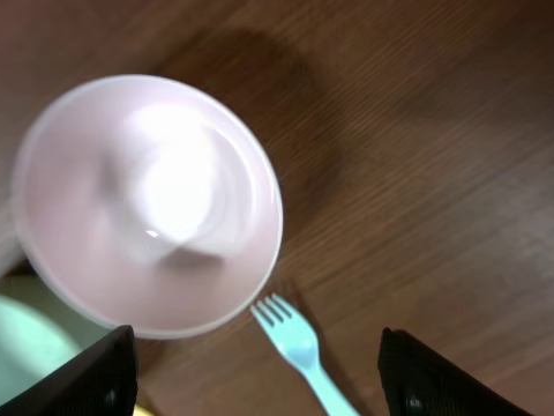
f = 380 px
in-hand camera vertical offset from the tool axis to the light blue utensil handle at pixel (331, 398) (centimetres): down: 13.8
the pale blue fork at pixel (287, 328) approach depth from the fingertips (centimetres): 10.6
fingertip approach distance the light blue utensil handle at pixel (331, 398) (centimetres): 9.4
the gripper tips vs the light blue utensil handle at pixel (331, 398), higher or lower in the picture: higher
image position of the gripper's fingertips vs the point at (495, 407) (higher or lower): higher
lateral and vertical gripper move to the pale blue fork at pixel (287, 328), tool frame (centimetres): right: 1.2; down: 9.2
